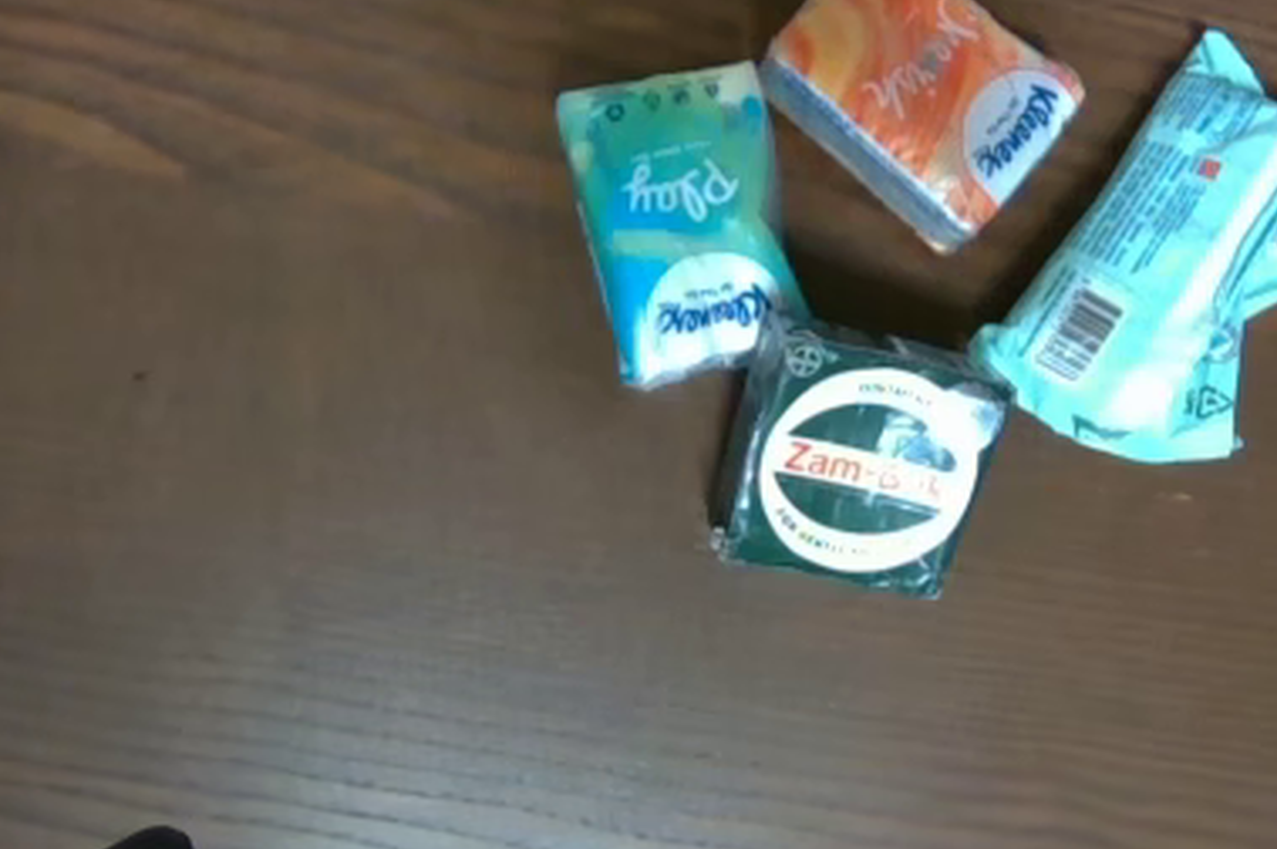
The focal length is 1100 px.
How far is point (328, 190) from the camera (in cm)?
29.5
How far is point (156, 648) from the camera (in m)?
0.29
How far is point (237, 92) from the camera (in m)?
0.29
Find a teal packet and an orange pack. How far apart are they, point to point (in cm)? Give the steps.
Teal packet: pixel (1248, 200), depth ≈ 28.9 cm
Orange pack: pixel (935, 102), depth ≈ 28.3 cm
Gap across the image ≈ 8.8 cm
Depth gap = 28.9 − 28.3 = 0.6 cm
Straight-line distance = √(gap across the image² + depth gap²) = √(8.8² + 0.6²) = 8.8 cm
